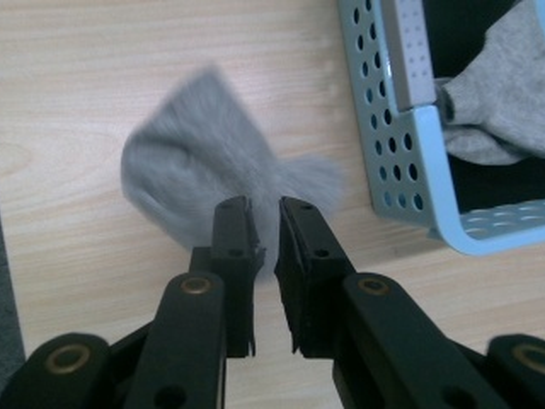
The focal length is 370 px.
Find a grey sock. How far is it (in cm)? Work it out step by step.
Location: (504, 94)
Edges: (495, 137), (539, 23)
Size in pixels = sqrt((539 - 495)^2 + (137 - 23)^2) = 122 px
Real size ≈ 6.9 cm
Distance from the camera = focal length * real size / size in pixels = 370 * 6.9 / 122 = 20.9 cm
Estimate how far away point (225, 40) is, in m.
0.22
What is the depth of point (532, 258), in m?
0.25
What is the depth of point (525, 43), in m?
0.20
